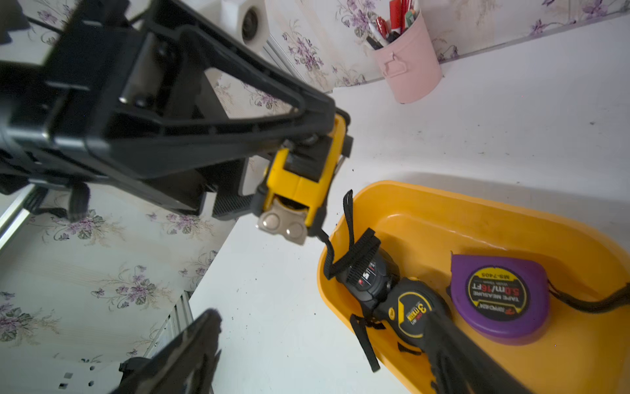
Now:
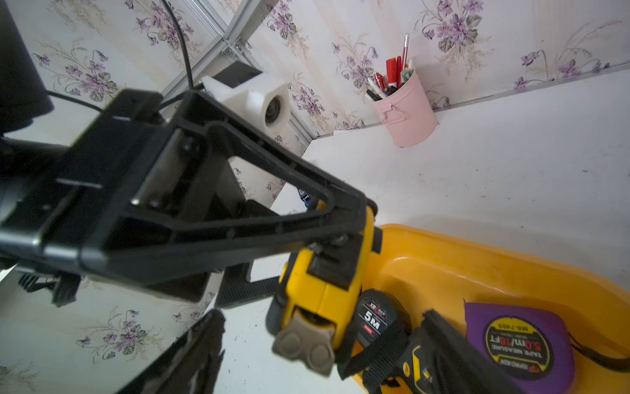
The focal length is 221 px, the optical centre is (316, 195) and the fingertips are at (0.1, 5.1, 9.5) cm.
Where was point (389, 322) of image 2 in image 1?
[378, 273]
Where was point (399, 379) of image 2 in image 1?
[384, 322]
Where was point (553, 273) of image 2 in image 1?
[541, 224]
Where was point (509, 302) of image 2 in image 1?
[494, 254]
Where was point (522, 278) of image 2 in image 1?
[510, 231]
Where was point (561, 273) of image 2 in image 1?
[549, 223]
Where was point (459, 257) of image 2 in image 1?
[450, 212]
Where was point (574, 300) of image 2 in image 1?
[558, 251]
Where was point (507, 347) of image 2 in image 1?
[487, 293]
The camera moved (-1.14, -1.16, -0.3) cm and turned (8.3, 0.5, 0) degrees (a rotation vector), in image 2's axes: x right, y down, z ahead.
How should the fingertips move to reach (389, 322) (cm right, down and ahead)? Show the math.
Match in image 1: (378, 273)
Lens distortion: small, but non-square pixels can throw off triangulation
Depth: about 24.7 cm
Right of the camera: about 8.2 cm
Down from the camera: about 13.2 cm
Offset = (right, down, depth) - fingertips = (8.2, 13.2, 24.7) - (0.1, 5.1, 9.5) = (8.1, 8.1, 15.2) cm
Between the fingers? no
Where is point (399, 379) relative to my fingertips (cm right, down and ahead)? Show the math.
Match in image 1: (384, 322)
Lens distortion: small, but non-square pixels can throw off triangulation
Depth: about 22.3 cm
Right of the camera: about 8.3 cm
Down from the camera: about 17.3 cm
Offset = (right, down, depth) - fingertips = (8.3, 17.3, 22.3) - (0.1, 5.1, 9.5) = (8.2, 12.2, 12.8) cm
Between the fingers? no
